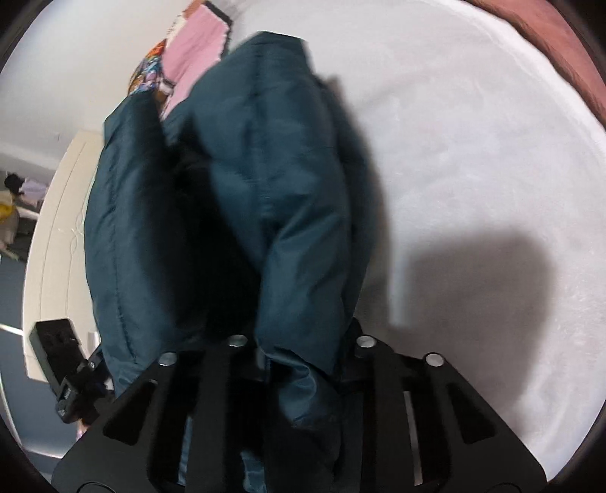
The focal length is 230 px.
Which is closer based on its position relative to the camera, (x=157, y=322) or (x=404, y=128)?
(x=157, y=322)

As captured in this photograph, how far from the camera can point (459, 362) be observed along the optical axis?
0.268ft

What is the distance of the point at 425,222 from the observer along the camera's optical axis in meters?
0.113

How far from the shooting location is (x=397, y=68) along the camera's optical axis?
129mm

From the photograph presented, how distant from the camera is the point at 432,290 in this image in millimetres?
101

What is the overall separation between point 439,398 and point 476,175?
106 millimetres

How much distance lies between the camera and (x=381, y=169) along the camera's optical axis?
134 mm

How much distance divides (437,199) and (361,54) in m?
0.151

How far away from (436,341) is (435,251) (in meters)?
0.046

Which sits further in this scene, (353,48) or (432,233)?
(353,48)

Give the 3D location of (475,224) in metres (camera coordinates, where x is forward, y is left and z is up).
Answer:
(0.091, -0.087, 0.009)

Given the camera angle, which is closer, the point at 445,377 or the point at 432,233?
the point at 445,377

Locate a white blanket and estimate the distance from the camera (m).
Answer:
[474,171], 0.094 m

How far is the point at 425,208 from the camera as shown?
0.114 meters

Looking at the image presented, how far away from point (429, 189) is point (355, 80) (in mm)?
113

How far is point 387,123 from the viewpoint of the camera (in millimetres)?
133

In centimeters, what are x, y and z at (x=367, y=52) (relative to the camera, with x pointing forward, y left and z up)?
(14.7, -5.8, 16.8)

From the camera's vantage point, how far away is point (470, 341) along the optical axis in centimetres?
8.1

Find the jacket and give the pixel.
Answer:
(288,212)
